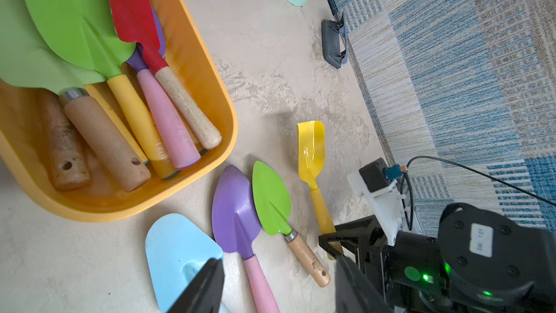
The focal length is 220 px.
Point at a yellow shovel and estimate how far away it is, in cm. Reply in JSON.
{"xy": [311, 156], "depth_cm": 31.9}
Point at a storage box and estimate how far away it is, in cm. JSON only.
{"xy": [29, 160], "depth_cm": 14.6}
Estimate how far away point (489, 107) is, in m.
0.461
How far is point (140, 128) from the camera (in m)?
0.204
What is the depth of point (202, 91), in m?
0.243
